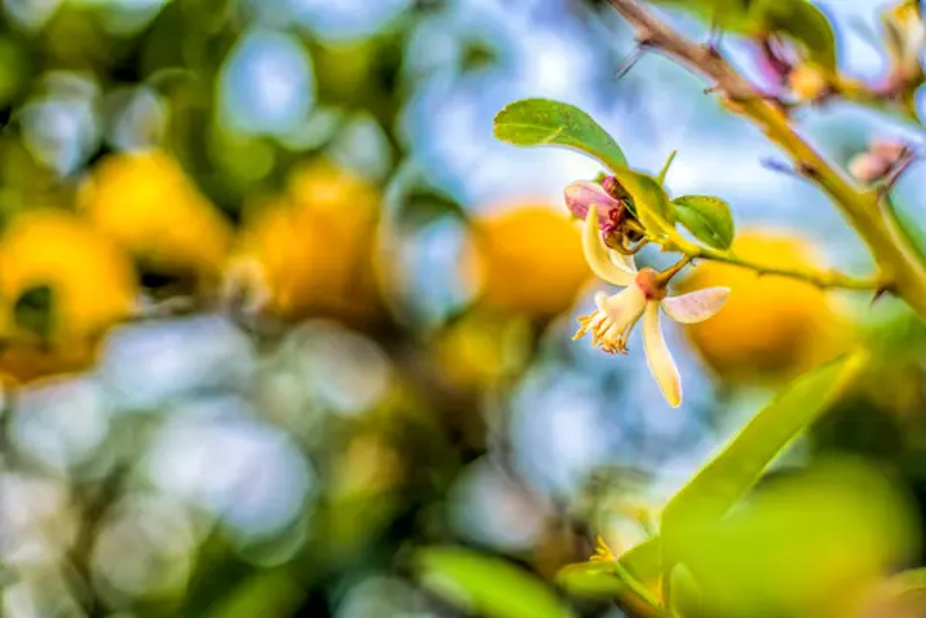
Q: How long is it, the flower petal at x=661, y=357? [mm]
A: 21
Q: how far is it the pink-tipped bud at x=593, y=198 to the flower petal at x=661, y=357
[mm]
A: 34
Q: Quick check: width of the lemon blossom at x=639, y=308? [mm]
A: 39
